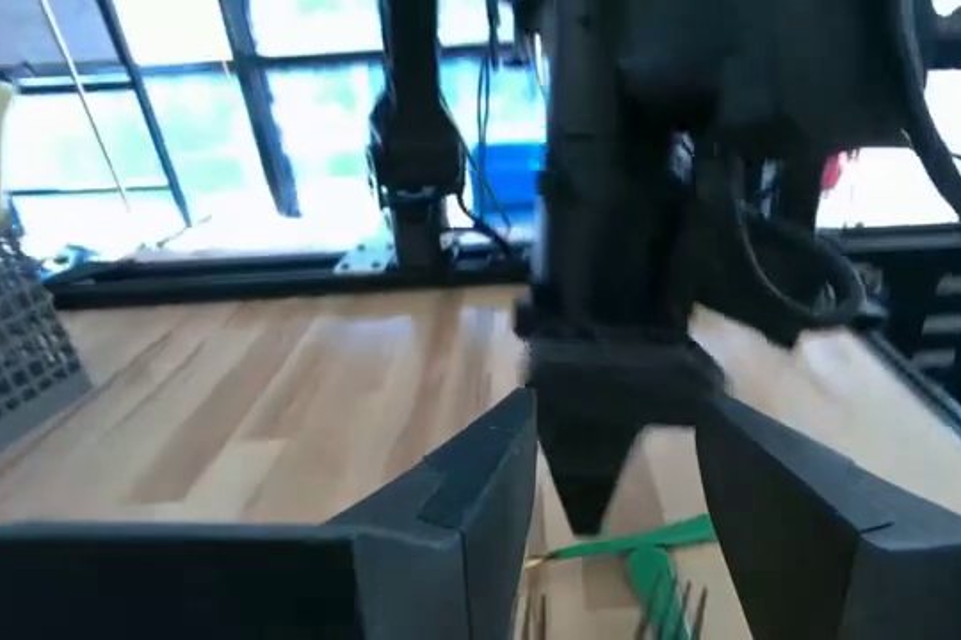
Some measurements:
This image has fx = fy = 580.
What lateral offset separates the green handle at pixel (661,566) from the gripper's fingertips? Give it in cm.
3.7 centimetres right

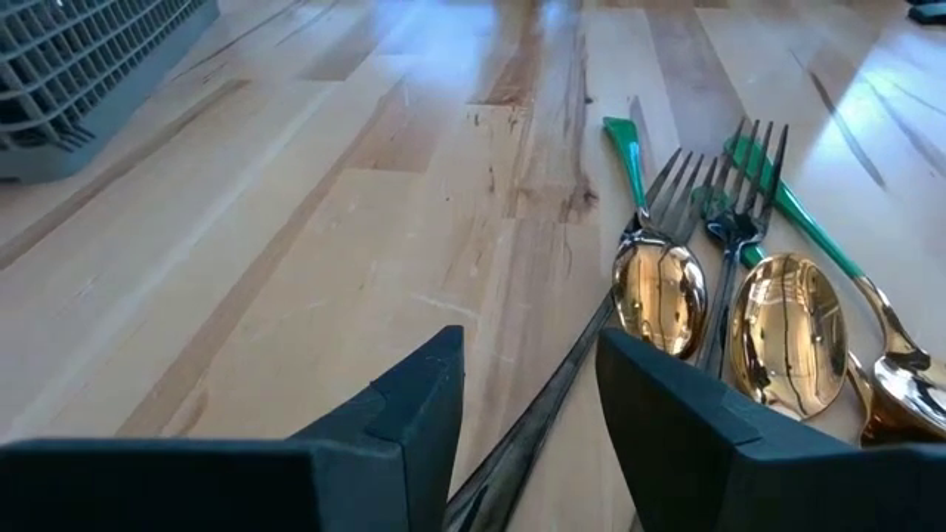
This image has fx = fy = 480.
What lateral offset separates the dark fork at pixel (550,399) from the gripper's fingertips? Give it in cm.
1.3 centimetres right

